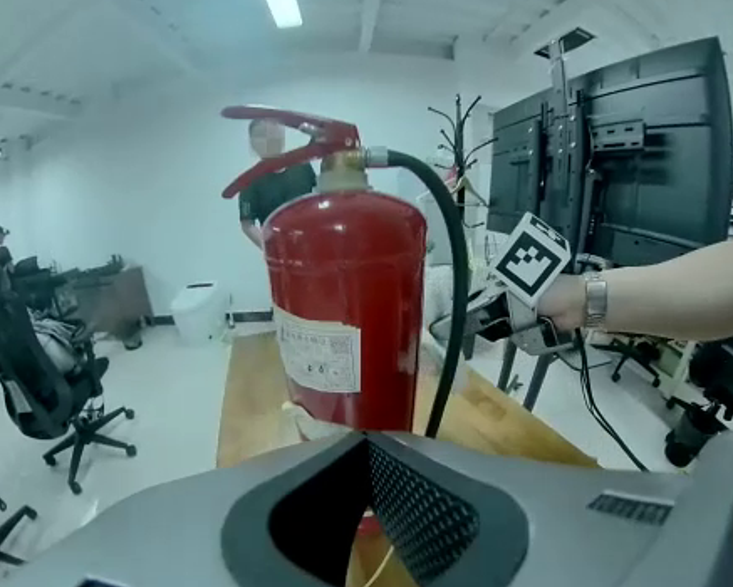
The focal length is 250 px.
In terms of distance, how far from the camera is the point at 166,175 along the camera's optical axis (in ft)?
6.948

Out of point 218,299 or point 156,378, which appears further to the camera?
point 218,299

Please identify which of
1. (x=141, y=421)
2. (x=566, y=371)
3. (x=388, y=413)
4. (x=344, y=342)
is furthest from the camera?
(x=566, y=371)

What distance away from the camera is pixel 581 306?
0.237 m

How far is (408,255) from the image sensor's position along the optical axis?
161mm

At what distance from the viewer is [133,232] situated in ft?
7.332

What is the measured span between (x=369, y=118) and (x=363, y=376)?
2606 mm

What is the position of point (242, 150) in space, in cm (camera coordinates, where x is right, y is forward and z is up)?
(-120.0, 213.1, 140.1)

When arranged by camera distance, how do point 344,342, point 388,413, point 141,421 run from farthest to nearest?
point 141,421 → point 388,413 → point 344,342

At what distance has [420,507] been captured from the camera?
6.7 centimetres

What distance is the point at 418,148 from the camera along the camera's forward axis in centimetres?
224.0

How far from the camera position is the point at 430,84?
80.72 inches

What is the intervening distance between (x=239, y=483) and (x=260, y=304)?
2801 mm

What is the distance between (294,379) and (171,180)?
3.057 meters

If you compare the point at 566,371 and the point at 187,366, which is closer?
the point at 566,371

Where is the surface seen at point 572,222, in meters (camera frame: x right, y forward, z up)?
(0.676, 0.684, 0.236)

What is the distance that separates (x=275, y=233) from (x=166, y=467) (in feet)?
5.287

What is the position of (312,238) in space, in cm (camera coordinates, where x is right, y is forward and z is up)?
(-3.1, 14.4, 3.2)

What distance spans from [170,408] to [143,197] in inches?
90.31

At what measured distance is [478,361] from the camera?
1.864 meters

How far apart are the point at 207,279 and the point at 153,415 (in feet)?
5.190

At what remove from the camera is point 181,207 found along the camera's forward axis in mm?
2242

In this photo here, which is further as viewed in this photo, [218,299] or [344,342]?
[218,299]
